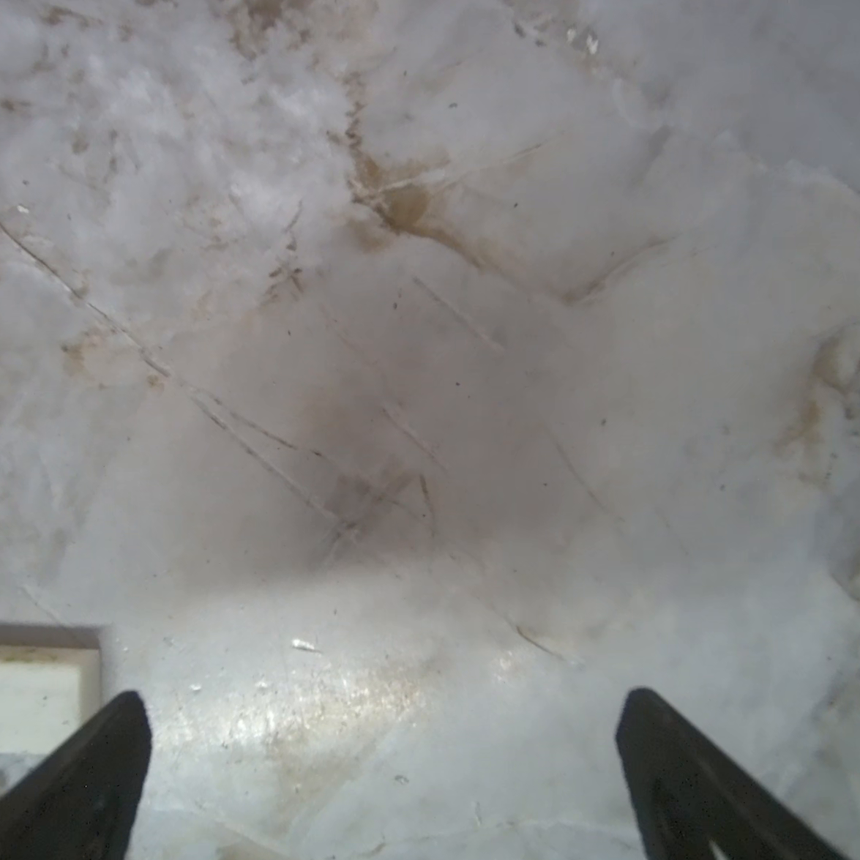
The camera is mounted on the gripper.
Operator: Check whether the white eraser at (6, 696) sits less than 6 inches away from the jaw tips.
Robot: yes
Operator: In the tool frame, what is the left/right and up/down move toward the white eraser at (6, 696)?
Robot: left by 4.0 inches; down by 1.1 inches
